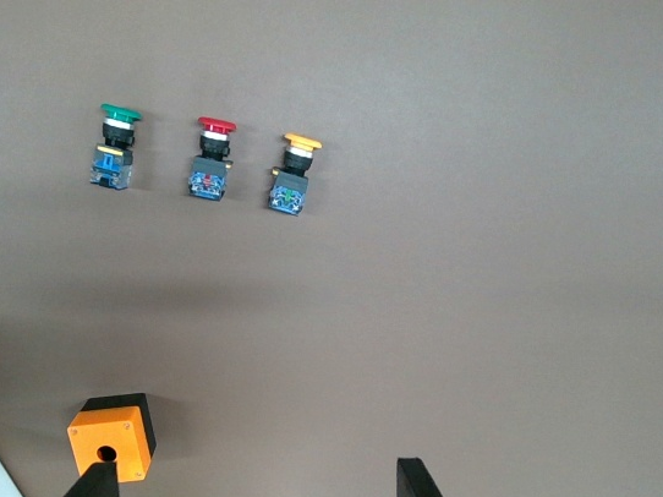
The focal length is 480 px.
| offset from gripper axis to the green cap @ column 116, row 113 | 151 mm to the left, 199 mm up |
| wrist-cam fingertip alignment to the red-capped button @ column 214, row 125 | 58 mm to the left, 189 mm up |
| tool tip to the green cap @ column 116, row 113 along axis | 313 mm |
